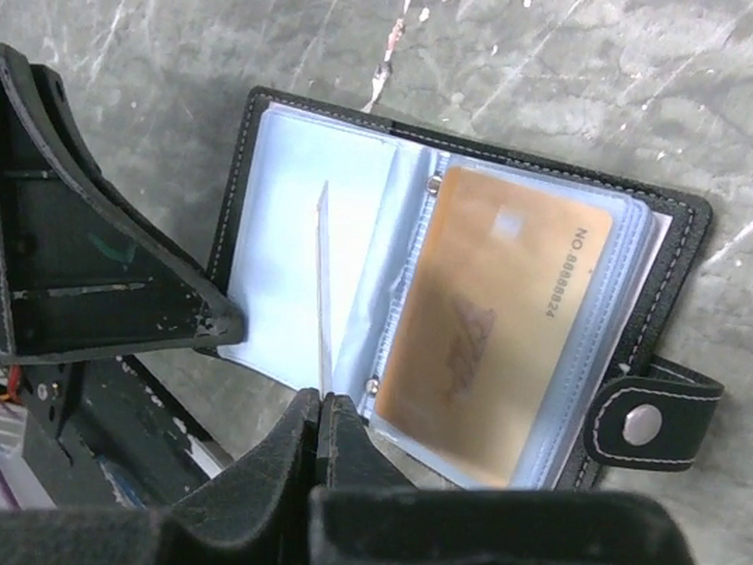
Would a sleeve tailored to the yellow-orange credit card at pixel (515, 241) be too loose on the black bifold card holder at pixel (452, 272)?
no
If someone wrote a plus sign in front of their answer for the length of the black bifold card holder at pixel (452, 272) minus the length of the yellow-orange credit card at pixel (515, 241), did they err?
no
